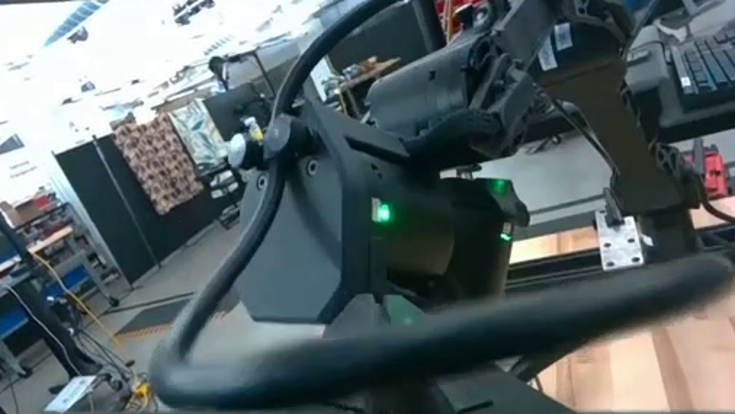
When the spot at <329, 224> and the spot at <352, 346> are compared by camera distance, the farther is the spot at <329, 224>.
When the spot at <38, 207> and the spot at <148, 228> are compared by camera distance, the farther is the spot at <148, 228>.
Depth comparison of the spot at <26, 301> and the spot at <692, 400>: the farther is the spot at <26, 301>.
Measured in 3D, the distance from the spot at <692, 400> to the spot at <26, 301> is 328 centimeters.
distance from the spot at <38, 207> to the spot at <352, 346> is roughly 565 centimeters
Between the spot at <329, 224> and the spot at <148, 228>, the distance is 601 centimeters.
Relative to the camera, the spot at <169, 130> sits at a depth of 593 centimeters.
